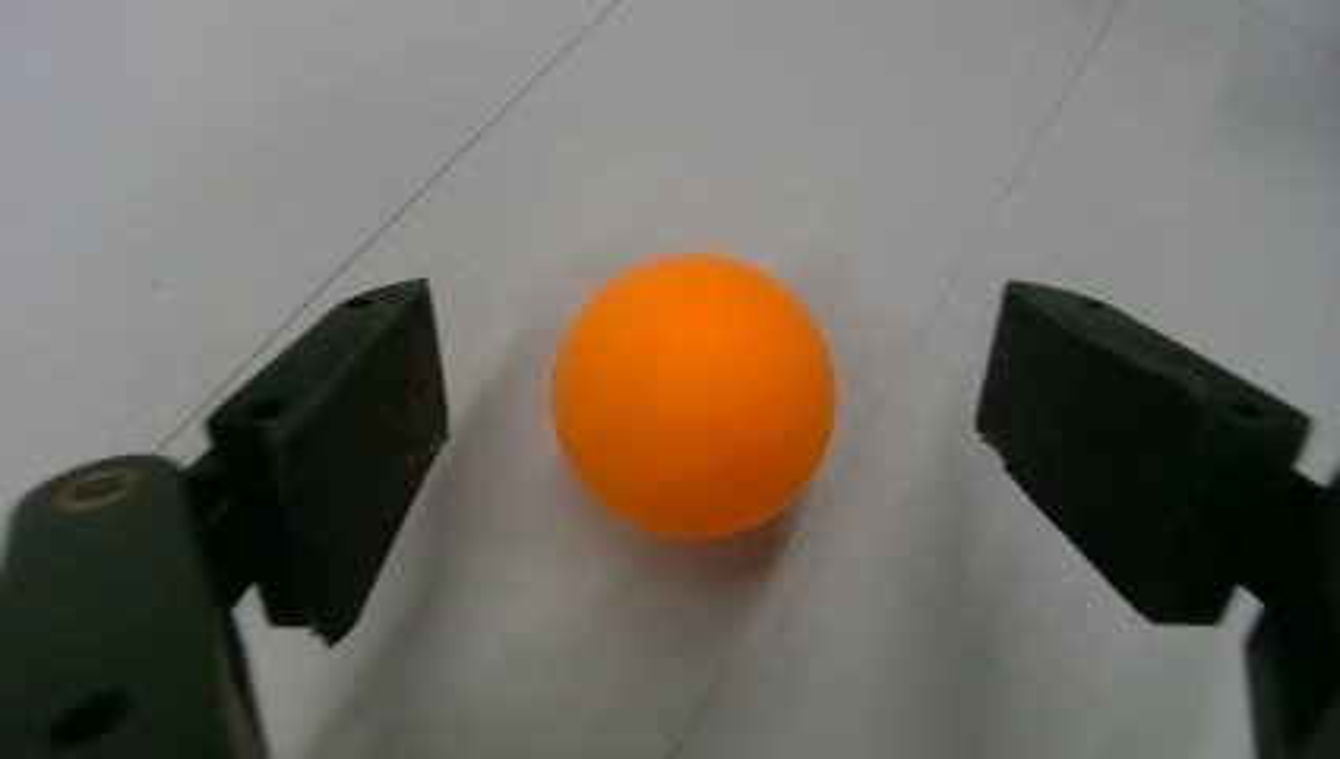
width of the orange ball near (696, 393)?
37 millimeters
